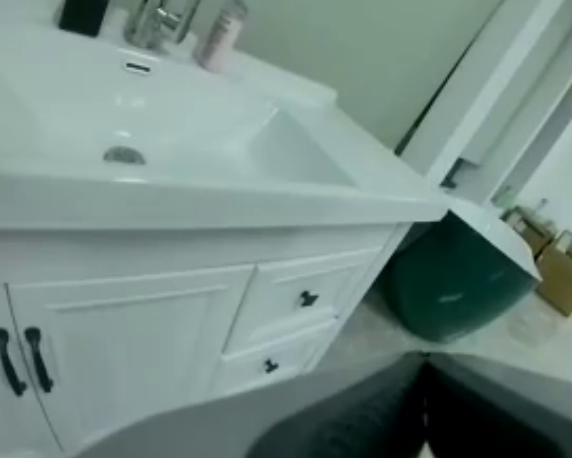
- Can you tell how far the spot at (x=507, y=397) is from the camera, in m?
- 0.06 m
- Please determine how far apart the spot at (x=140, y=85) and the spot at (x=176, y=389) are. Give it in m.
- 0.52 m
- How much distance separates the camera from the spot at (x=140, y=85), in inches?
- 22 in
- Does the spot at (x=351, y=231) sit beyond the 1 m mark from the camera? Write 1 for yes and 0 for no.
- 0
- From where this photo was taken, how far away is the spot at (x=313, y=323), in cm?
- 71 cm
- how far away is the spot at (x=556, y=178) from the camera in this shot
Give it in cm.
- 297 cm
